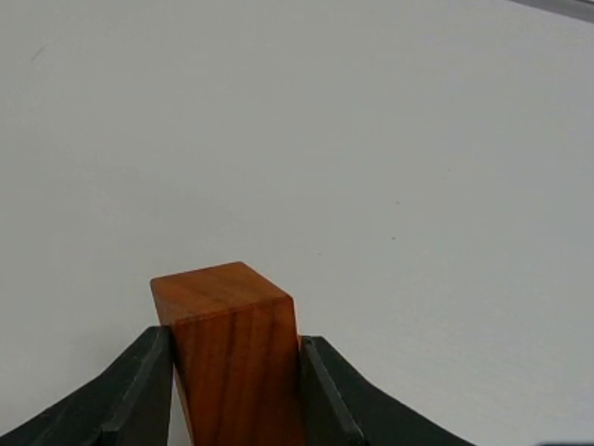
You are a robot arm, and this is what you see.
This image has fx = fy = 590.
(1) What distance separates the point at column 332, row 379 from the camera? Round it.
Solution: ~11 cm
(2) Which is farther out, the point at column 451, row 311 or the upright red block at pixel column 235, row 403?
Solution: The point at column 451, row 311
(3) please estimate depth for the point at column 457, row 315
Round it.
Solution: ~31 cm
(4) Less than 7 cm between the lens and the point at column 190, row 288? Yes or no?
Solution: No
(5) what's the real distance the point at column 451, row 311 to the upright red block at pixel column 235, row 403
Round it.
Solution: ~19 cm
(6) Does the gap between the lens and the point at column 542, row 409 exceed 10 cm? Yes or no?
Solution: Yes
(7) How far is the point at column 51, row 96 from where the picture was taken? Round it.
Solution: ~37 cm
